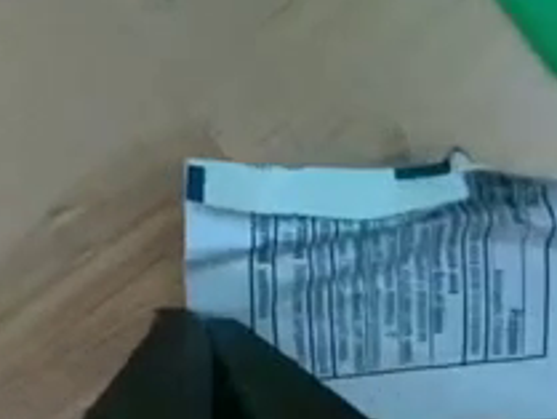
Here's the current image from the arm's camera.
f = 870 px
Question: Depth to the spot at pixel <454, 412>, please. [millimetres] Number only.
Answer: 118

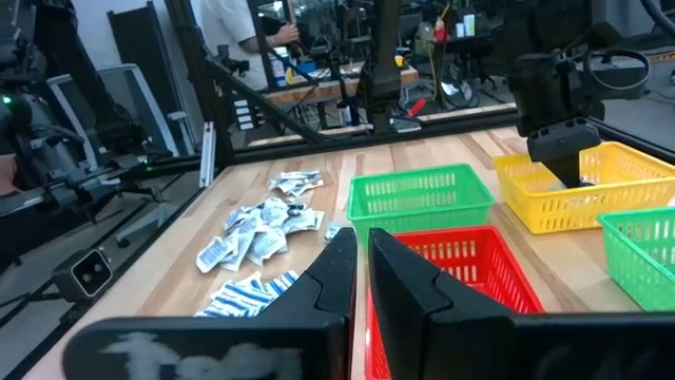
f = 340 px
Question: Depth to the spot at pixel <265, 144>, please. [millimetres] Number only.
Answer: 825

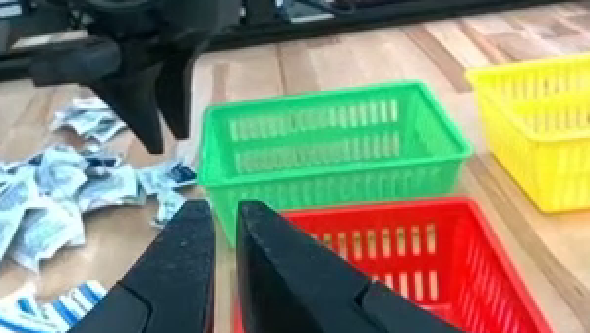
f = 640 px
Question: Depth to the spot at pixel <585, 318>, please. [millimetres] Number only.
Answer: 333

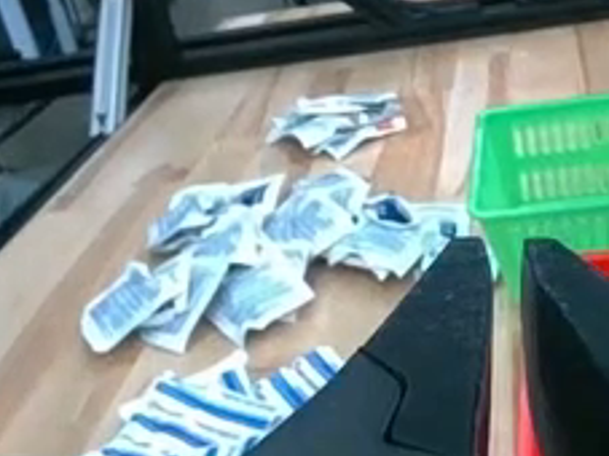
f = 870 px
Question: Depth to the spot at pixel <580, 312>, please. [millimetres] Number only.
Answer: 82

